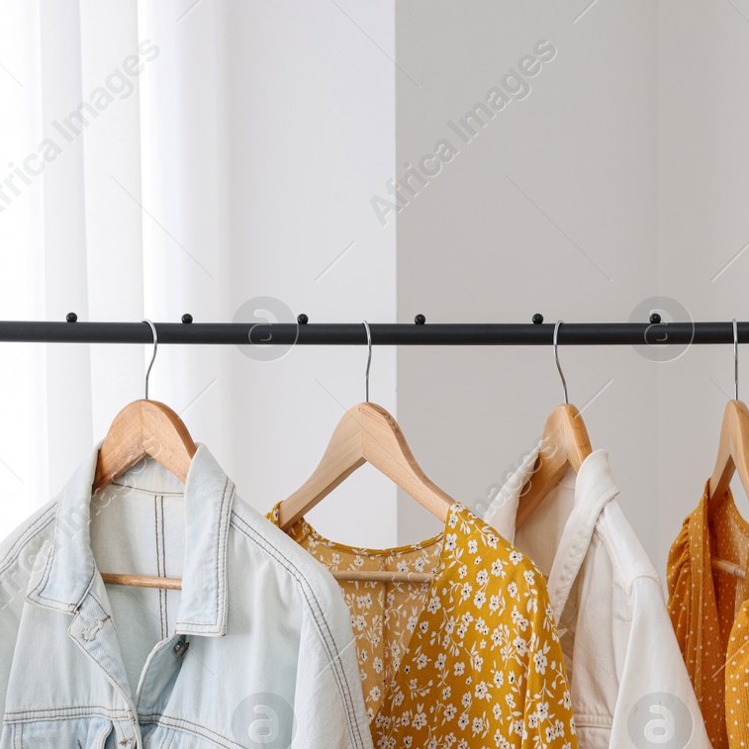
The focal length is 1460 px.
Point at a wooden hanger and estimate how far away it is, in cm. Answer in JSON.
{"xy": [142, 443], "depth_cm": 128.8}
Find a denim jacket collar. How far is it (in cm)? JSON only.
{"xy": [198, 559], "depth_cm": 122.1}
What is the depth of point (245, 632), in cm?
123.3
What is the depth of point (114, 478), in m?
1.303
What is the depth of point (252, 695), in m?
1.221
